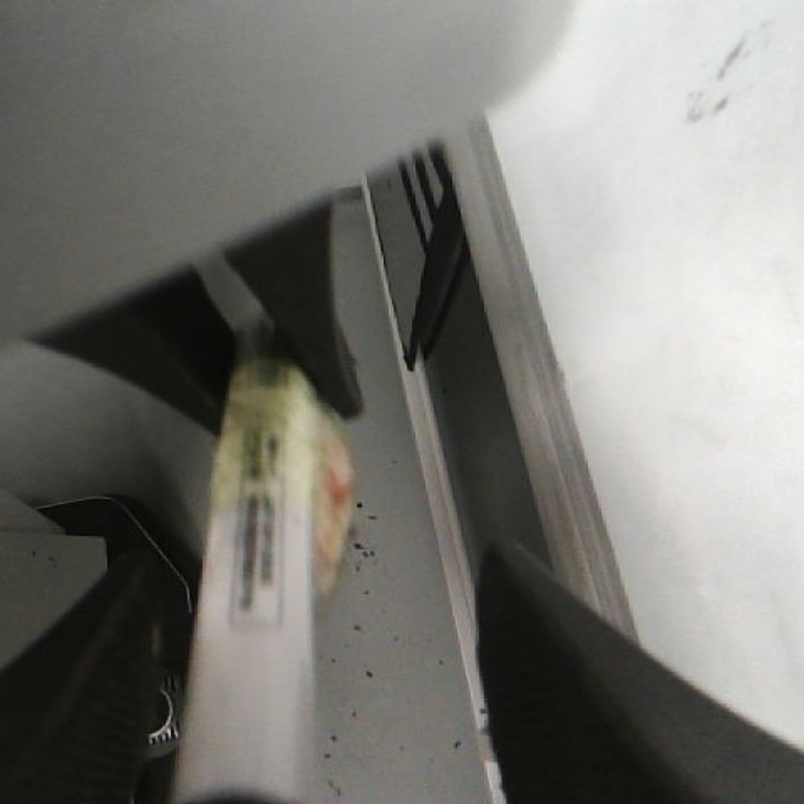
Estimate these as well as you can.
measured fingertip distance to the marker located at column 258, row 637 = 2.2 cm.
